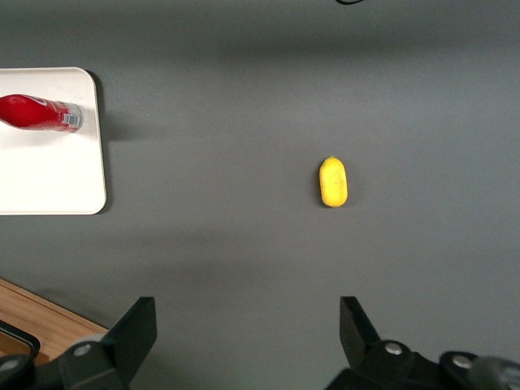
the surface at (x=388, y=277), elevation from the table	0.0 centimetres
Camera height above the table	57.7 centimetres
